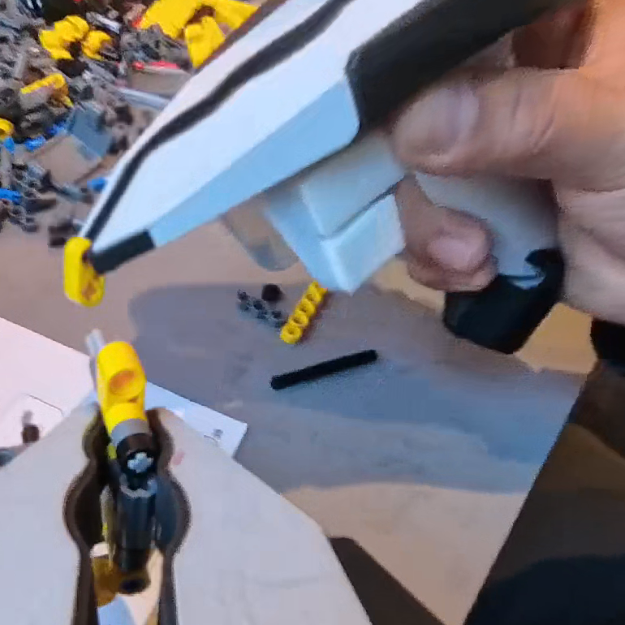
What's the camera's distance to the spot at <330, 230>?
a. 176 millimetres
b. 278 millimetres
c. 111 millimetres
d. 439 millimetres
a

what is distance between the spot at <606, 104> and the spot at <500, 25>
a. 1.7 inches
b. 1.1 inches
a

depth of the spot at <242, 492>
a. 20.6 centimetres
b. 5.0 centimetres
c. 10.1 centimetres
c

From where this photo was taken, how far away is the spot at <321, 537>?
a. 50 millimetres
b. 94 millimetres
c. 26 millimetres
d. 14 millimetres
b

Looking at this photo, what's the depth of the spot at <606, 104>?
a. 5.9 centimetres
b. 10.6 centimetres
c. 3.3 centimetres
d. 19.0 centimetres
d

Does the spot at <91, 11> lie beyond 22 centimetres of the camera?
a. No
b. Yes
b

